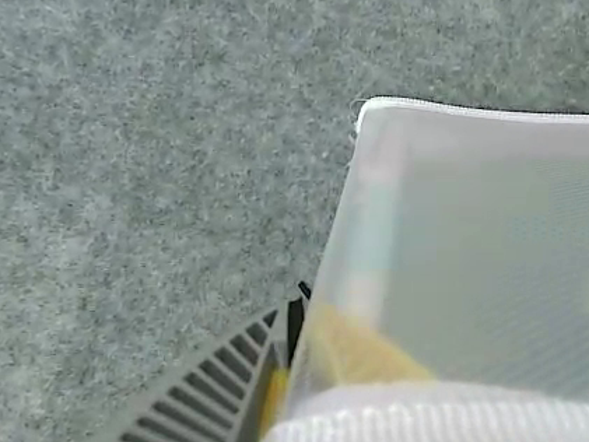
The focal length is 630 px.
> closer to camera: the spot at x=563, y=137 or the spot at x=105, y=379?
Pretty sure it's the spot at x=563, y=137.
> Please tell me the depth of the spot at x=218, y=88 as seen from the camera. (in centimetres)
That's 25.2cm.
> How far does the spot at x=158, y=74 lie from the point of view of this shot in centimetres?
That's 25.1cm.
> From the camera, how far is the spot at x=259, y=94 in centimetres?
25.4cm or so.
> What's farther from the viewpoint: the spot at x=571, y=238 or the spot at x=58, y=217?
My answer is the spot at x=58, y=217.
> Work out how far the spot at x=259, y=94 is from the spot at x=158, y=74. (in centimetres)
Somewhere around 4.0cm.
